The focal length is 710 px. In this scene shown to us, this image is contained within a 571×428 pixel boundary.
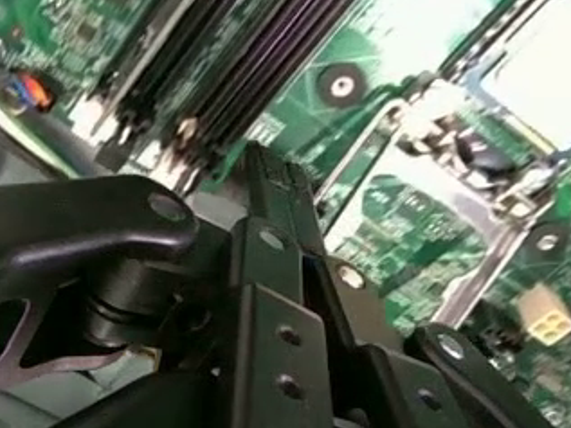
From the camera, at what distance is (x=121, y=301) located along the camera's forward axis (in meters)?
0.107

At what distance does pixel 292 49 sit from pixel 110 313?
0.279ft

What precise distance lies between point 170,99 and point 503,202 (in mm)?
90

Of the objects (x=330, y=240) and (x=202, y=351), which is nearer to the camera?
(x=202, y=351)

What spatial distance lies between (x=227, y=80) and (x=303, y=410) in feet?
0.347

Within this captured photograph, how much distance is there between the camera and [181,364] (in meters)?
0.106

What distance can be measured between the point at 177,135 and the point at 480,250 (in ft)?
0.303

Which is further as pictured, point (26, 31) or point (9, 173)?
point (9, 173)

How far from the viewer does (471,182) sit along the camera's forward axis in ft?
0.609

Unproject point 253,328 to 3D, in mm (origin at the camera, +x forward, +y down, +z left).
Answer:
(91, 15, 4)

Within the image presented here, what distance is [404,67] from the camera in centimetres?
17.7

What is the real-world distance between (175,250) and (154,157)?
0.066m

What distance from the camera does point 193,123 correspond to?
175 millimetres

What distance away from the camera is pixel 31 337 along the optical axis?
0.102 meters

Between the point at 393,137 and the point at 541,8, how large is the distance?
1.68 inches

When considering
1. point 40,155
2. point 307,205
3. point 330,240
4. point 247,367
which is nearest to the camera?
point 247,367

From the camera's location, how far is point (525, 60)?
0.561 feet

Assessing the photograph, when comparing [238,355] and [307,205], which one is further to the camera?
[307,205]

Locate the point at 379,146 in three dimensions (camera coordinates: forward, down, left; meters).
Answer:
(0.186, -0.017, -0.024)

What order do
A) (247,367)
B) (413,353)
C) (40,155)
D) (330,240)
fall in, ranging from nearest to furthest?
(247,367) < (413,353) < (40,155) < (330,240)

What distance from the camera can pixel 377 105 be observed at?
0.182 meters

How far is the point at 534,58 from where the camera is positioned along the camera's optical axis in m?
0.171

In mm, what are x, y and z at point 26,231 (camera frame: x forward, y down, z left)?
(90, 2, 34)
